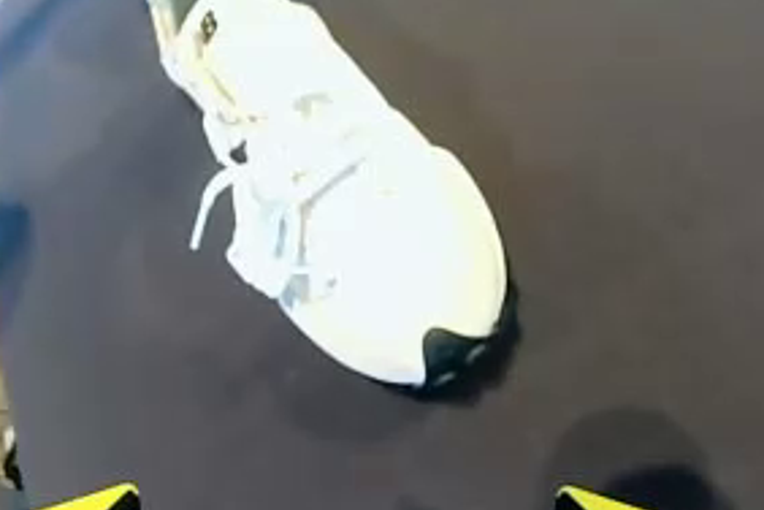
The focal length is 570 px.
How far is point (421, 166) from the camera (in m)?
0.220
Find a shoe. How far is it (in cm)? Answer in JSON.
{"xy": [326, 166], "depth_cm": 22.3}
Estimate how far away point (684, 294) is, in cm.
22.0
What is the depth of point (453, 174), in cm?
22.4
